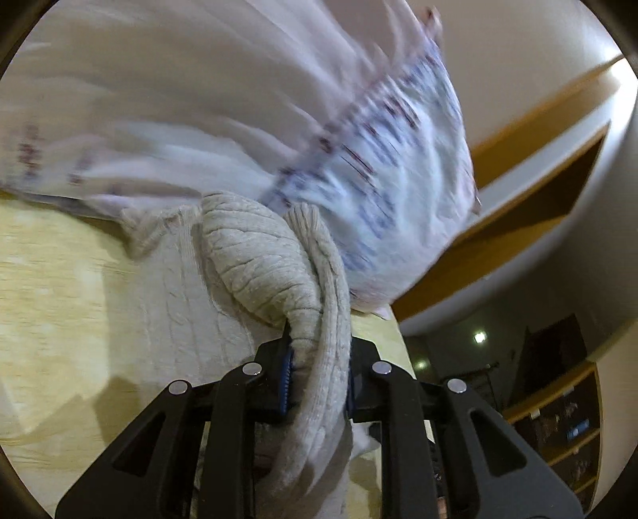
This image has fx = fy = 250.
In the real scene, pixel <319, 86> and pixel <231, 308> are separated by 17.4 cm, point to point.
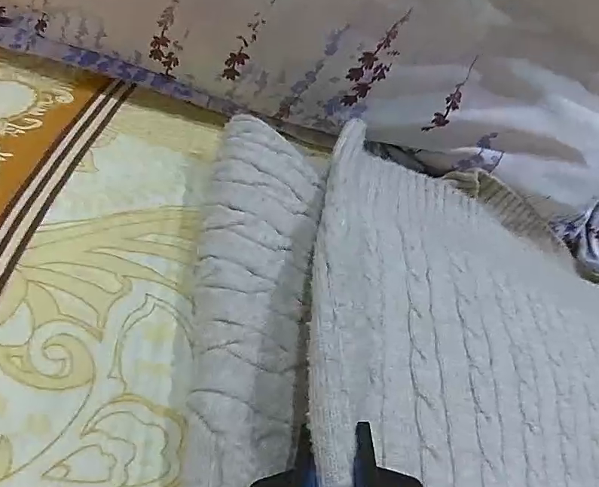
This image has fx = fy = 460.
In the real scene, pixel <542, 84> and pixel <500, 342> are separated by 15.8 cm, point to point.
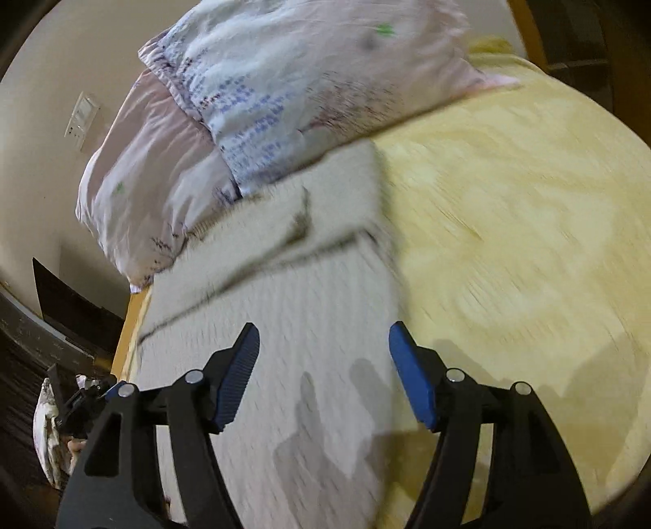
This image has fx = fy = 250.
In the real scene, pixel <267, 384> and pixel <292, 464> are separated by 7.0 cm, point to point.
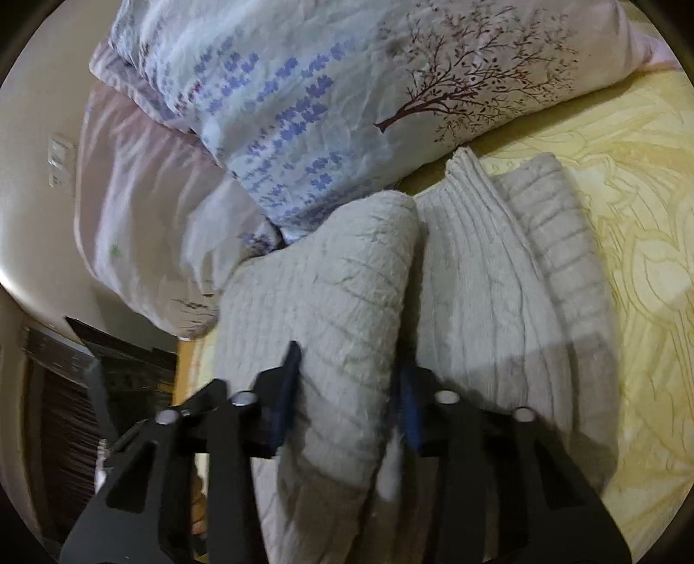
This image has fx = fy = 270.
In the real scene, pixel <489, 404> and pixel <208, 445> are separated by 9.1 cm, point to point.
